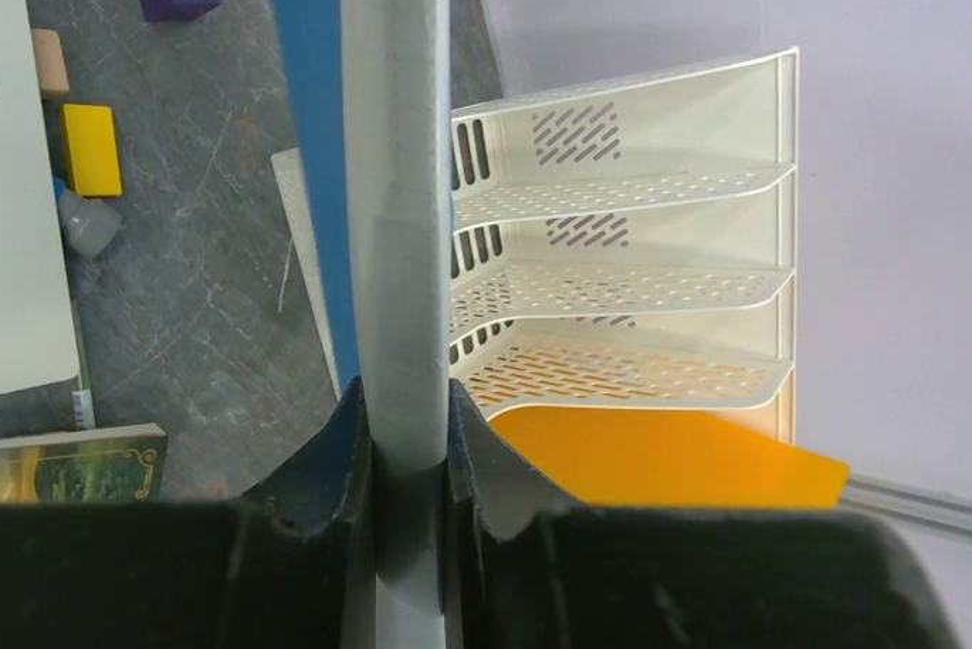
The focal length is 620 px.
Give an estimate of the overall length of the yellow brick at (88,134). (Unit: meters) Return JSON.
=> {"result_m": 0.050}
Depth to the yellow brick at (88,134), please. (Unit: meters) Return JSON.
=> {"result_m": 0.344}
